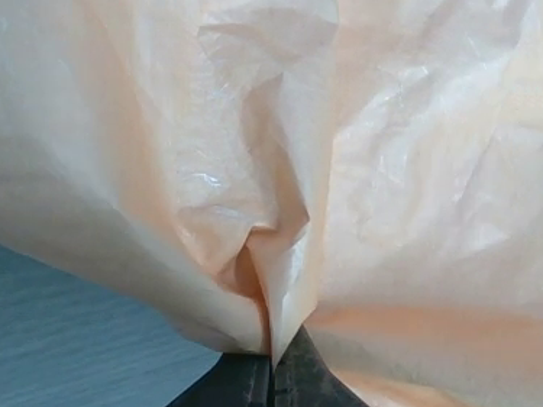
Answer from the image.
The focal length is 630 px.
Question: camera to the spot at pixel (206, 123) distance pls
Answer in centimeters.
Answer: The camera is separated from the spot at pixel (206, 123) by 14.9 cm.

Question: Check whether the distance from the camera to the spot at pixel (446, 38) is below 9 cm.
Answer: no

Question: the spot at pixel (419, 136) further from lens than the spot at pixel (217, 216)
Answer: yes

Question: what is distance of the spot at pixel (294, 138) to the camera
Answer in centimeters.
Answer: The camera sees the spot at pixel (294, 138) at a depth of 15.2 cm.

